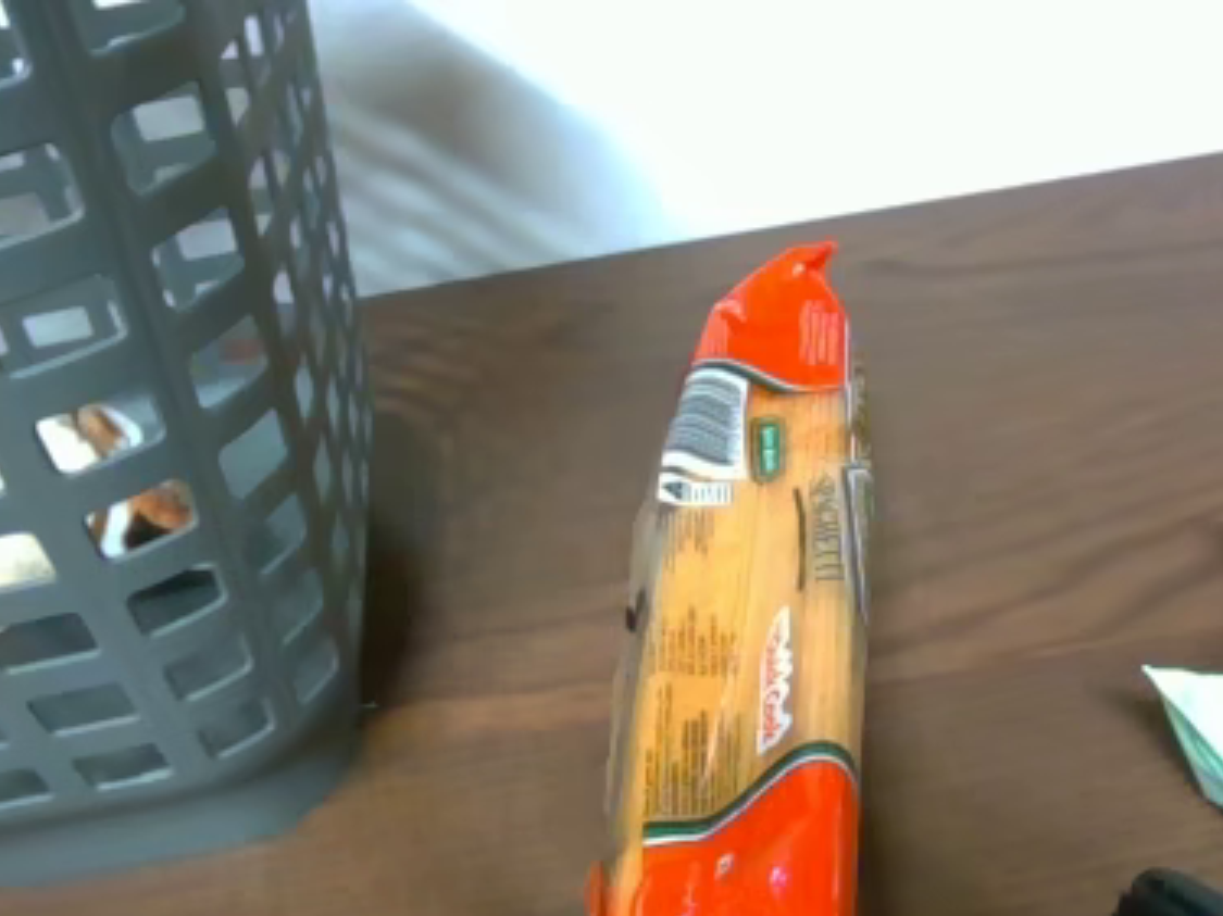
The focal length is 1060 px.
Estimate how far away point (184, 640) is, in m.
0.237
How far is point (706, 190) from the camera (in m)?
0.572
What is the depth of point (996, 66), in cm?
53.7
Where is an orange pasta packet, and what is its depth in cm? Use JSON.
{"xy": [722, 891], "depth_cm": 19.8}
